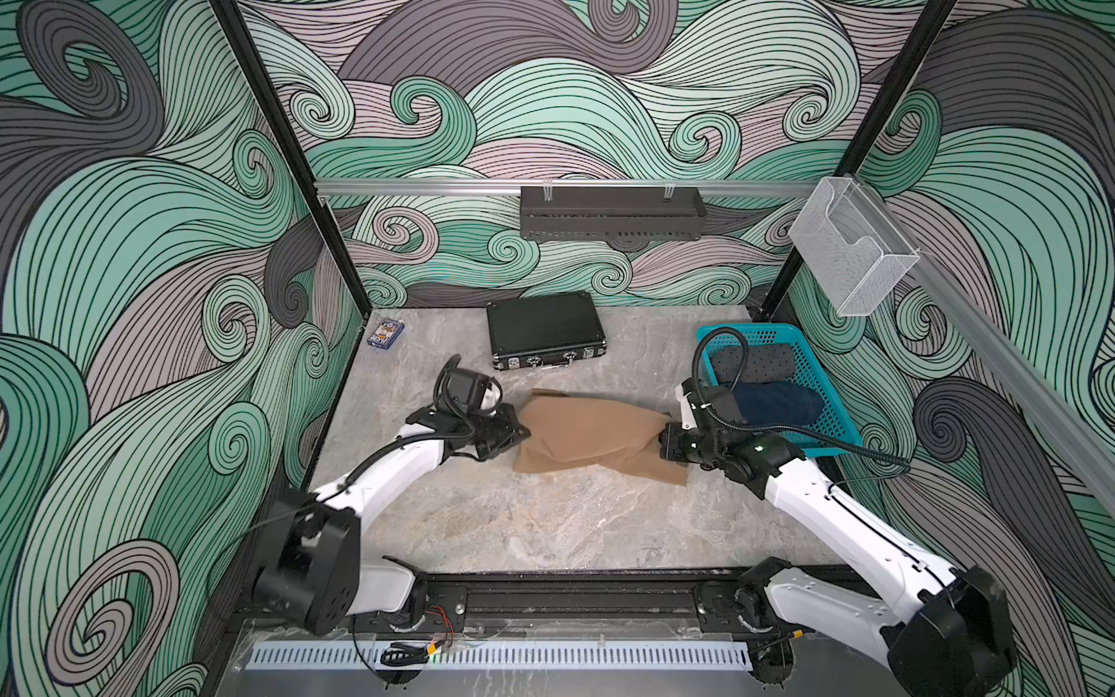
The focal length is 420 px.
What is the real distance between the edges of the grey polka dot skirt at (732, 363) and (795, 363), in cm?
15.1
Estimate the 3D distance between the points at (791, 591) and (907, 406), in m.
0.461
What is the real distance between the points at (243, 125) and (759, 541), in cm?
126.3
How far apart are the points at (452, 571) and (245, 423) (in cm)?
47.9
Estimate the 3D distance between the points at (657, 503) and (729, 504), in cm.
14.9
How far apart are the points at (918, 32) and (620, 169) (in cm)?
55.3
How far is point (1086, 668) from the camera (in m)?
0.538
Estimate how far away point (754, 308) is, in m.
1.270
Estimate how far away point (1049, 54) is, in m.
0.577
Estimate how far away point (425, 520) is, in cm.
85.8
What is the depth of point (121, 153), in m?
0.561
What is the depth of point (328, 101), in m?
0.847
